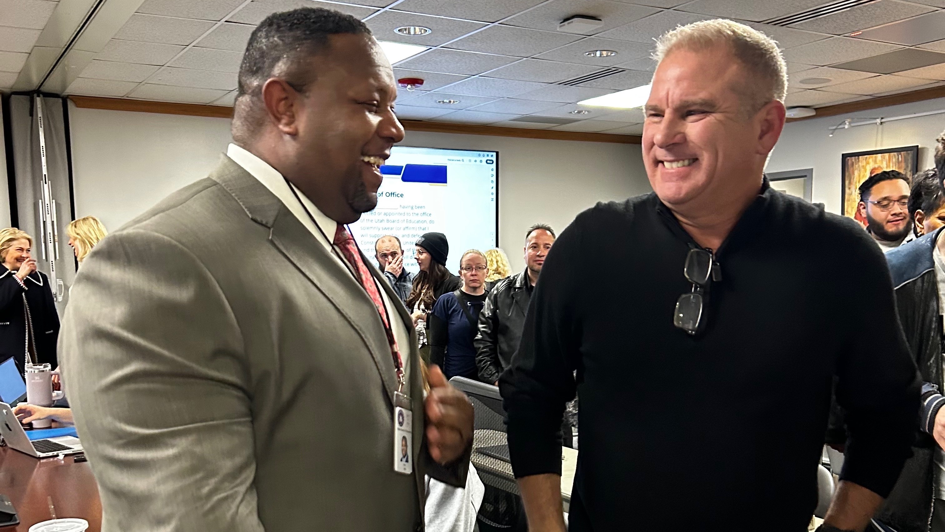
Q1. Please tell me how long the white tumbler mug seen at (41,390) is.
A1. It measures roughly 0.24 m.

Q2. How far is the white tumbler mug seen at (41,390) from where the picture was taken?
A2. 4.11 m from the camera.

